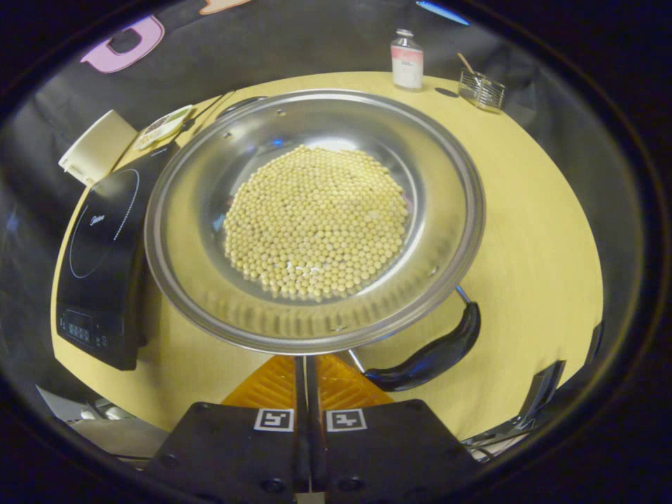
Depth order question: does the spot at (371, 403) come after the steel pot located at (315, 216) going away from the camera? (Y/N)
N
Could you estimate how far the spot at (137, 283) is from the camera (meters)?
0.166 meters
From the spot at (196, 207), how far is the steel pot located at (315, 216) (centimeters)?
12.3 centimeters
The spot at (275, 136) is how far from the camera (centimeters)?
22.6 centimeters
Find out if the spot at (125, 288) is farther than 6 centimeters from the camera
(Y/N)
Y
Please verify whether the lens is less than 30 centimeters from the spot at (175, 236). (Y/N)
Y
